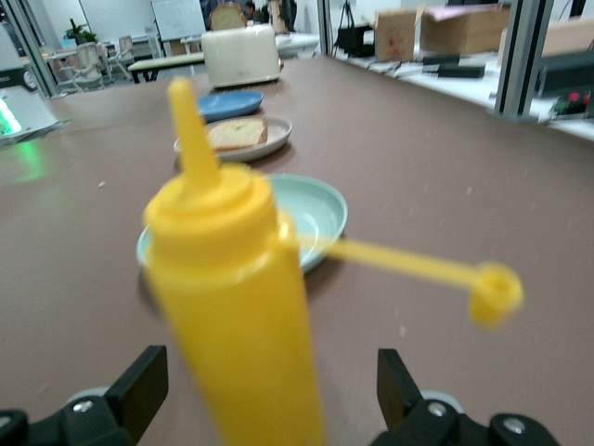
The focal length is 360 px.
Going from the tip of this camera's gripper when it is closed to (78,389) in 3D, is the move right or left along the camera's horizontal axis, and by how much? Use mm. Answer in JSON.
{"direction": "left", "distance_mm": 133}

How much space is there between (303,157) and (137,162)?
0.29 m

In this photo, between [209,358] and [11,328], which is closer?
[209,358]

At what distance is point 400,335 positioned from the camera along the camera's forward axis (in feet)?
0.79

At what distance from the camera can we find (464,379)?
0.682 feet

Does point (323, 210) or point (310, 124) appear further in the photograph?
point (310, 124)

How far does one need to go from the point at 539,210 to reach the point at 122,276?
16.04 inches

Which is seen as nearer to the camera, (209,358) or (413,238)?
(209,358)

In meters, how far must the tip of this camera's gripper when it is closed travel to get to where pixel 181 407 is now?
0.09

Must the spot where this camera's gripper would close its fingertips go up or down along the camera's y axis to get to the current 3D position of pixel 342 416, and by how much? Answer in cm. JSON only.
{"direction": "down", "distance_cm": 4.6}

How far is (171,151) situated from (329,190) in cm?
38.6

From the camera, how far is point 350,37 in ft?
4.77

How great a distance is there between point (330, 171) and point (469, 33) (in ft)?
3.35

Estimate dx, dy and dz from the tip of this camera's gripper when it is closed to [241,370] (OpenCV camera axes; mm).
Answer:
(-7, -15, -53)

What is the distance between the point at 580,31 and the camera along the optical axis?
885 mm

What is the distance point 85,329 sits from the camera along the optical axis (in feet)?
0.92

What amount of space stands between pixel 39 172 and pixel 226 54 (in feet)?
2.14

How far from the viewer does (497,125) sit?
574 millimetres

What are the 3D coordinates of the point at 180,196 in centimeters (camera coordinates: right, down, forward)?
(-3.3, -0.8, 9.9)

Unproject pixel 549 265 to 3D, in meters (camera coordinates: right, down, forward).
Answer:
(0.199, 0.032, 0.282)

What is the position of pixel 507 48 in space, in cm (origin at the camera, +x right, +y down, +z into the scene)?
(32.5, -27.5, 55.5)

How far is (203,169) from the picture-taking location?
98mm

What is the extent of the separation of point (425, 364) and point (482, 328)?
5.1 cm

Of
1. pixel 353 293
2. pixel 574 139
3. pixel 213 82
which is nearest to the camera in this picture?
pixel 353 293

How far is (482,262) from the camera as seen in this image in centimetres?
29.4

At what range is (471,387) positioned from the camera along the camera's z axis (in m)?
0.20

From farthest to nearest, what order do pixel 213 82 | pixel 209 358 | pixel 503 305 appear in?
pixel 213 82 > pixel 209 358 > pixel 503 305
